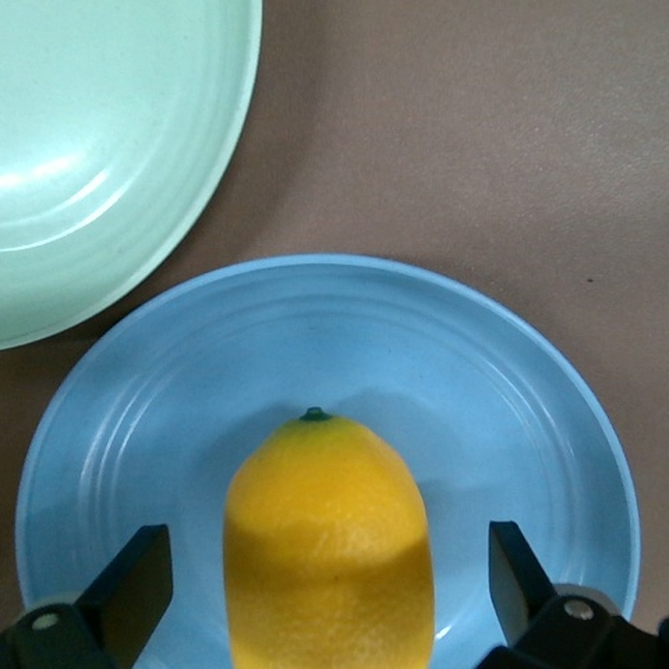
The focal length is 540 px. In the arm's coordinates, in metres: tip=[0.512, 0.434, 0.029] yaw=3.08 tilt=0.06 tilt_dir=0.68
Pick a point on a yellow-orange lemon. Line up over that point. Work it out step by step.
Yellow-orange lemon: at (328, 535)
Spot straight below the gripper: (330, 533)
Error right in the image ≈ 0.002 m
Error up in the image ≈ 0.013 m
Image right, in the arm's axes = (cos(yaw), sin(yaw)) = (cos(3.08), sin(3.08)) = (-0.998, 0.062)
Image up, in the arm's axes = (-sin(yaw), cos(yaw)) = (-0.062, -0.998)
Move = error right · image right + error up · image up = 0.002 · (-0.998, 0.062) + 0.013 · (-0.062, -0.998) = (-0.003, -0.013) m
New position = tip + move = (0.512, 0.434) + (-0.003, -0.013) = (0.509, 0.421) m
Distance to move = √((-0.003)² + (-0.013)²) = 0.013 m
Lined up to begin with (within 0.02 m)? 0.013 < 0.02, so yes
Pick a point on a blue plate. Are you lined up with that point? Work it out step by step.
Blue plate: at (516, 418)
Spot straight below the gripper: (330, 533)
Error right in the image ≈ 0.058 m
Error up in the image ≈ 0.032 m
Image right, in the arm's axes = (cos(yaw), sin(yaw)) = (cos(3.08), sin(3.08)) = (-0.998, 0.062)
Image up, in the arm's axes = (-sin(yaw), cos(yaw)) = (-0.062, -0.998)
Move = error right · image right + error up · image up = 0.058 · (-0.998, 0.062) + 0.032 · (-0.062, -0.998) = (-0.060, -0.028) m
New position = tip + move = (0.512, 0.434) + (-0.060, -0.028) = (0.452, 0.406) m
Distance to move = √((-0.060)² + (-0.028)²) = 0.066 m
Lined up (within 0.02 m)? 0.066 ≥ 0.02, so no
